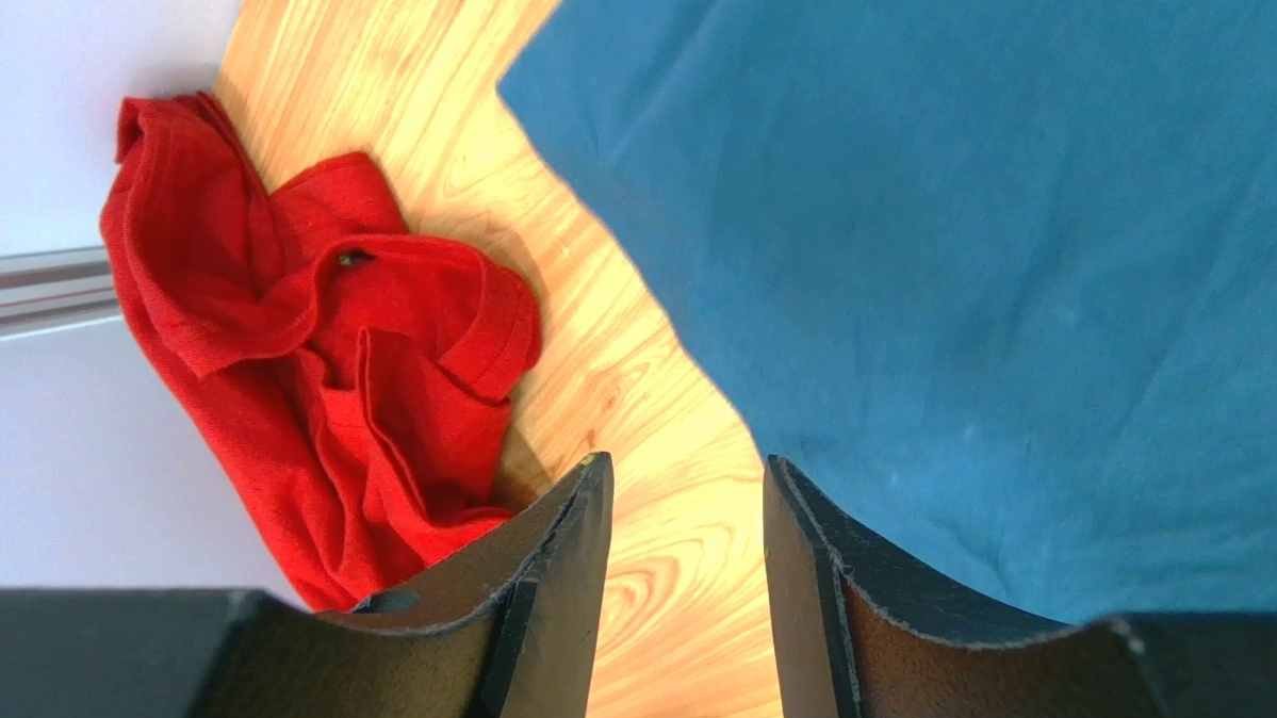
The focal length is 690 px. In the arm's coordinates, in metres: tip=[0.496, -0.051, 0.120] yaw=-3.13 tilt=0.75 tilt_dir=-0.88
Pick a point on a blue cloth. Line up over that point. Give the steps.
Blue cloth: pixel (982, 214)
Going straight down, the gripper lands at: (844, 364)
Error right in the image ≈ 0.038 m
Error up in the image ≈ 0.052 m
Image right, in the arm's axes = (cos(yaw), sin(yaw)) = (cos(-3.13), sin(-3.13)) = (-1.000, -0.012)
Image up, in the arm's axes = (-sin(yaw), cos(yaw)) = (0.012, -1.000)
Move = error right × image right + error up × image up = 0.038 × (-1.000, -0.012) + 0.052 × (0.012, -1.000) = (-0.037, -0.052) m
Target = tip + move = (0.496, -0.051) + (-0.037, -0.052) = (0.459, -0.103) m
Length of the move = √((-0.037)² + (-0.052)²) = 0.064 m
Lined up already (within 0.02 m)? 0.064 ≥ 0.02, so no
